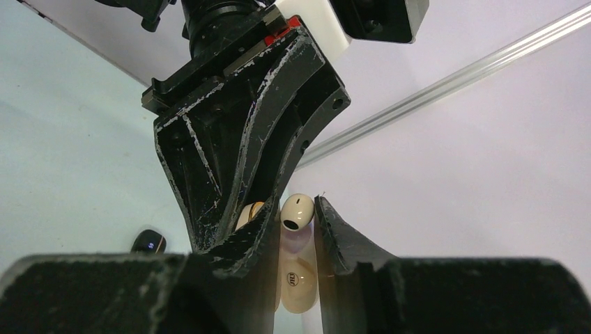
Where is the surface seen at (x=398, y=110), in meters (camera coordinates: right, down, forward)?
(0.266, -0.152, 0.793)

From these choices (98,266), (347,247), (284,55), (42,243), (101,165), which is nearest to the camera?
(98,266)

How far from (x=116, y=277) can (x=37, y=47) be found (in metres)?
0.577

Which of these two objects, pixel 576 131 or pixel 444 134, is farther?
pixel 444 134

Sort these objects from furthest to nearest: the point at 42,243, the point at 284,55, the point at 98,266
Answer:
the point at 42,243
the point at 284,55
the point at 98,266

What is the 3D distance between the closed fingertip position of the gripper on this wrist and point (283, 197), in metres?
0.715

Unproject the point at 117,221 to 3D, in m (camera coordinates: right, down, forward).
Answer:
(-0.260, 0.077, 0.428)

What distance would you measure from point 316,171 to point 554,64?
0.606m

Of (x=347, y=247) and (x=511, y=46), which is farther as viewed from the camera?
(x=511, y=46)

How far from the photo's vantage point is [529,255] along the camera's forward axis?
525 millimetres

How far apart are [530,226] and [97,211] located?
71.8 centimetres

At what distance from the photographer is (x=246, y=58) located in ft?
0.487

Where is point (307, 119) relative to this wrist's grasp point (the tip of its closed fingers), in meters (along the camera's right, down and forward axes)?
(0.006, -0.044, 0.015)

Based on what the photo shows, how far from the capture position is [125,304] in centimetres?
3.2

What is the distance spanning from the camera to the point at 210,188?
0.501 ft

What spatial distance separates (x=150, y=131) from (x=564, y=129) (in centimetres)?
79.7

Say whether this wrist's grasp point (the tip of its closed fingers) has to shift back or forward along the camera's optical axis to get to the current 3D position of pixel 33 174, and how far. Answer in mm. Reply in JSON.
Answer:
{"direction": "forward", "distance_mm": 216}

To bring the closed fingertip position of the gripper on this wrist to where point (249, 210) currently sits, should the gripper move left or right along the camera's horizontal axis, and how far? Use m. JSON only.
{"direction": "left", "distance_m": 0.024}

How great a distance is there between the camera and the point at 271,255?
0.311ft

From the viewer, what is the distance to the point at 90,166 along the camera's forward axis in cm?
43.0

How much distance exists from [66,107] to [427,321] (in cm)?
54.8

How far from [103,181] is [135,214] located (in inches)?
2.60

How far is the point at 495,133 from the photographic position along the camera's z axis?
65.1cm

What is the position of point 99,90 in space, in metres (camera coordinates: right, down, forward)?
(-0.331, -0.131, 0.495)

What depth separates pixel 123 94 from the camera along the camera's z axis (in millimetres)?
533

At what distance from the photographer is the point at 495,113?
669mm

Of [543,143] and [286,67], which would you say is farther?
[543,143]
